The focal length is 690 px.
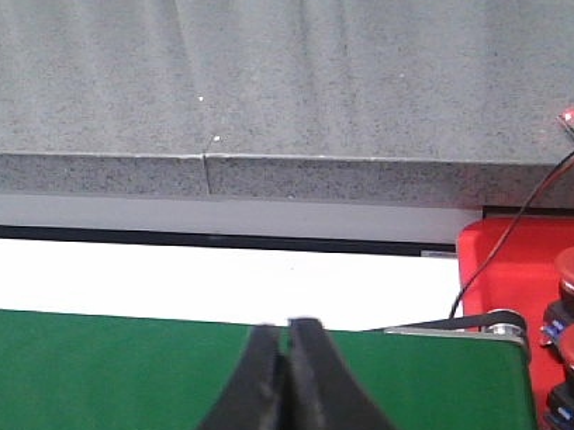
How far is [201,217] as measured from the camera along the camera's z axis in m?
0.598

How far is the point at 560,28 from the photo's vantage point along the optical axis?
0.722 m

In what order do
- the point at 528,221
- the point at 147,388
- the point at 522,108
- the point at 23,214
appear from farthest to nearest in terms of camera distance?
the point at 23,214
the point at 522,108
the point at 528,221
the point at 147,388

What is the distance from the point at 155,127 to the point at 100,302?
0.155 metres

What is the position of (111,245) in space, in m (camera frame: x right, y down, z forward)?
(-0.157, 0.027, 0.623)

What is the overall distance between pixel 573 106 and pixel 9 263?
49.5 centimetres

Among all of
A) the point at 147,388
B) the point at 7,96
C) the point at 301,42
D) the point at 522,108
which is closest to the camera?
the point at 147,388

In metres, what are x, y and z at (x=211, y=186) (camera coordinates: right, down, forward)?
(-0.061, -0.023, 0.560)

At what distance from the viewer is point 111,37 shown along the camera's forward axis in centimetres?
81.2

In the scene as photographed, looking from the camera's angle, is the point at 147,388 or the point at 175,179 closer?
the point at 147,388

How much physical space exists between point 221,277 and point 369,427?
49.6cm

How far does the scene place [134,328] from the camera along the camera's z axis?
0.423 meters

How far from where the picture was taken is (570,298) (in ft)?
1.415

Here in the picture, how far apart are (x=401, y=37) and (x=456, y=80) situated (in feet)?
0.429

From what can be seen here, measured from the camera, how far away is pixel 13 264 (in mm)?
610

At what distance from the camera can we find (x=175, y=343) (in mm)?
410

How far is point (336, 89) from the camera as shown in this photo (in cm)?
63.5

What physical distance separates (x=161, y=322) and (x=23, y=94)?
365 millimetres

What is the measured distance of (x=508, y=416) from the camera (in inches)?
13.74

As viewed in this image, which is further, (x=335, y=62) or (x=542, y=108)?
(x=335, y=62)

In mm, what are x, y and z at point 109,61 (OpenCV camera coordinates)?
(-193, -167, 744)

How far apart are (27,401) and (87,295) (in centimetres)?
18.6
